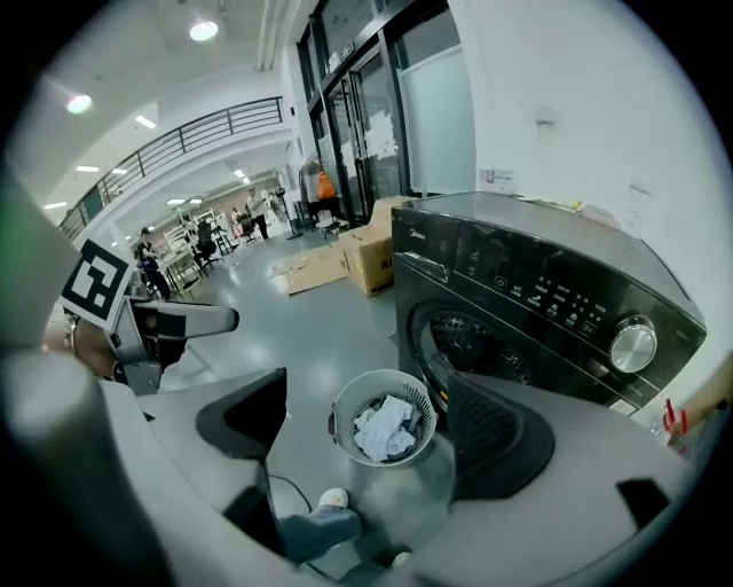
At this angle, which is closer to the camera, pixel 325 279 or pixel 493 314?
pixel 493 314

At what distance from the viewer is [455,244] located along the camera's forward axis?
0.268 meters

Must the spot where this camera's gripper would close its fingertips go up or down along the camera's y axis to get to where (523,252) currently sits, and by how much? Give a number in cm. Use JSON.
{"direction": "up", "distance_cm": 9.9}

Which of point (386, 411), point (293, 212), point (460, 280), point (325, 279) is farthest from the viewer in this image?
point (293, 212)

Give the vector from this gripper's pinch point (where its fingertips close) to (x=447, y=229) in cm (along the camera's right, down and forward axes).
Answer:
(14.7, -15.5, 16.4)

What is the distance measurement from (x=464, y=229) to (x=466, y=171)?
54.11 inches

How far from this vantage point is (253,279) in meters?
2.271

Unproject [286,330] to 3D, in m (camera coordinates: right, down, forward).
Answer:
(-0.641, 0.337, 1.312)

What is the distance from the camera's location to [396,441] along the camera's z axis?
52.2cm

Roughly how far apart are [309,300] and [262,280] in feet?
3.551

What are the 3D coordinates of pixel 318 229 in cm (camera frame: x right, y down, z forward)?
(-110.5, -140.9, 388.3)

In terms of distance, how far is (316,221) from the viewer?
403.1 cm

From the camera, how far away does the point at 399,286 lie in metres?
0.498

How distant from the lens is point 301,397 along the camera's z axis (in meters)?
0.850

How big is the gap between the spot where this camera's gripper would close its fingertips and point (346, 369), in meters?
0.967

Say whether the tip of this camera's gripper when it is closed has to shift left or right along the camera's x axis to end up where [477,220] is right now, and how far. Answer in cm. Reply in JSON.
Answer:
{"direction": "right", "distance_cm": 17.0}

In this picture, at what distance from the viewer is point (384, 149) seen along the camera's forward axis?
1675 mm

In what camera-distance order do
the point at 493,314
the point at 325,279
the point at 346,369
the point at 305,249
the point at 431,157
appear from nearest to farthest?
1. the point at 493,314
2. the point at 346,369
3. the point at 431,157
4. the point at 325,279
5. the point at 305,249

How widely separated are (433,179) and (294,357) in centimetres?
191.4

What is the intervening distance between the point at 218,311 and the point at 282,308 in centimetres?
158.8

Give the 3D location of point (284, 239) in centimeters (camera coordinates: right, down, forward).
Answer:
(-195.9, -121.9, 385.9)

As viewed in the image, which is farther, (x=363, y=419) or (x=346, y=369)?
(x=346, y=369)

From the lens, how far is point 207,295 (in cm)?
216.6

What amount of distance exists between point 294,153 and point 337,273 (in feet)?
13.151

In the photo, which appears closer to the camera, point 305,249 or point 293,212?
point 305,249

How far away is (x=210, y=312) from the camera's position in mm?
128

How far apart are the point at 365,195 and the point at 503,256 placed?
8.372 feet
